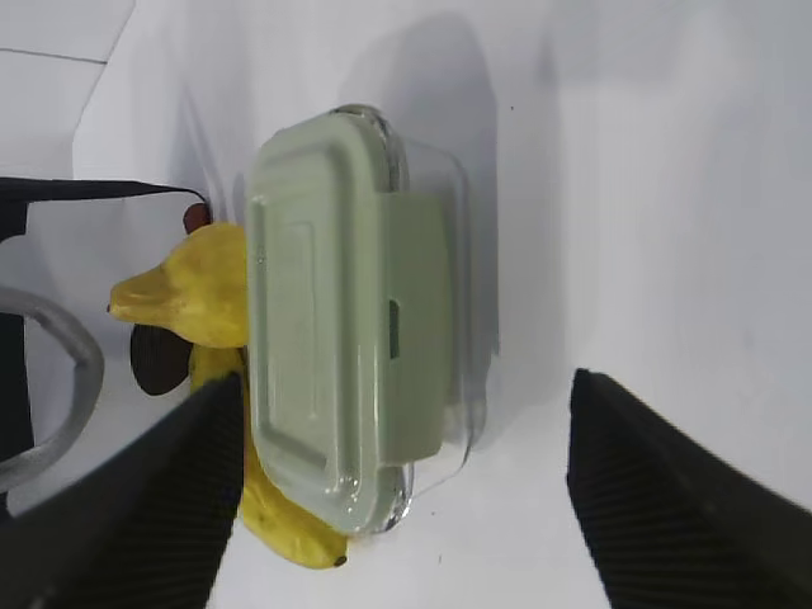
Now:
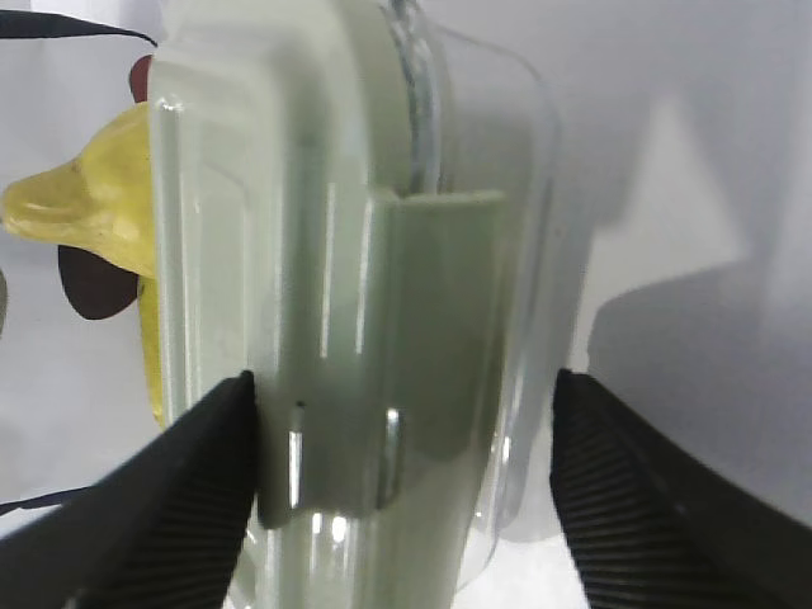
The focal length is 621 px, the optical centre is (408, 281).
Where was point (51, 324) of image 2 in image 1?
[125, 400]
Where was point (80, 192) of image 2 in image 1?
[165, 283]
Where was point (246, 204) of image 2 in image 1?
[299, 228]
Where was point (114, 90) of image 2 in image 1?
[171, 230]
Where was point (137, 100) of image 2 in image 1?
[190, 231]
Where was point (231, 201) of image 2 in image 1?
[290, 231]
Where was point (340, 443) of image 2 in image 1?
[353, 327]
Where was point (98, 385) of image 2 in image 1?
hidden
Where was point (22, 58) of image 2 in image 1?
[109, 211]
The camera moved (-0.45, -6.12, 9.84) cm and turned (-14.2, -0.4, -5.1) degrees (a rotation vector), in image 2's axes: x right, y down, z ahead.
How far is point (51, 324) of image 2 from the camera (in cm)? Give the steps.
Same point in image 1: (125, 400)
Lens distortion: small
Corrected for the turn = (125, 400) rotated by (14.2, 0.4, 5.1) degrees = (131, 220)
Shift in y = 220 - 324 = -104 px
Pixels from centre = 220 - 281 = -61 px
Depth = (focal length × move down - pixels from centre × move ahead) / shift = (621 × (-6.12) - (-61) × 9.84) / (-104) = (-3800.52 - (-600.24)) / (-104) = -3200.28 / (-104) = 30.8 cm
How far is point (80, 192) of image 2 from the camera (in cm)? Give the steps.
Same point in image 1: (165, 283)
Lens distortion: small
Corrected for the turn = (165, 283) rotated by (14.2, 0.4, 5.1) degrees = (169, 104)
Shift in x = 169 - 80 = 89 px
Pixels from centre = 169 - 408 = -239 px
Depth = (focal length × move right - pixels from centre × move ahead) / shift = (621 × (-0.45) - (-239) × 9.84) / 89 = (-279.45 - (-2351.76)) / 89 = 2072.31 / 89 = 23.3 cm
